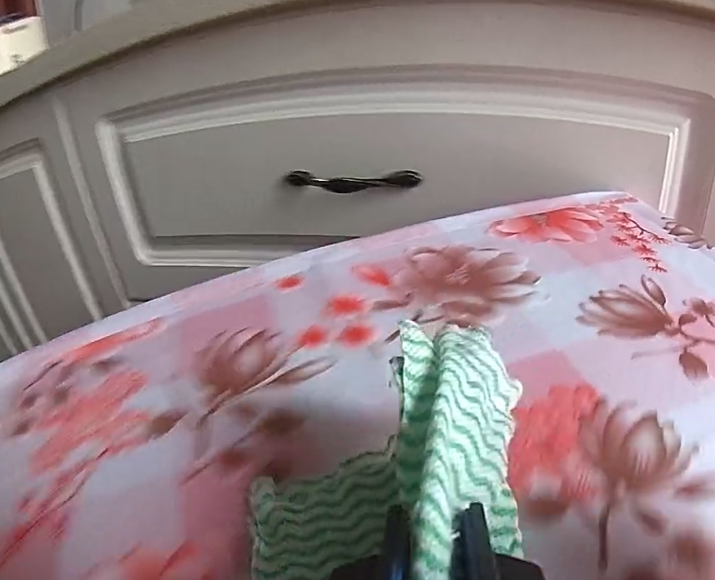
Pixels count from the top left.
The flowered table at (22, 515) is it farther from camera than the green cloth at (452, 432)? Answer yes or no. yes
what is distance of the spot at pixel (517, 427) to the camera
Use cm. About 17.8 centimeters.
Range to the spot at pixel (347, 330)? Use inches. Looks like 9.6 inches.
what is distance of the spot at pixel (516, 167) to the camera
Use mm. Roughly 397 millimeters from the viewpoint.
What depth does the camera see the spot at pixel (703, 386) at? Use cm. It's about 18.0 centimeters away.
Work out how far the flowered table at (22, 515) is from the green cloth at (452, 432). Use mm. About 190 millimeters.
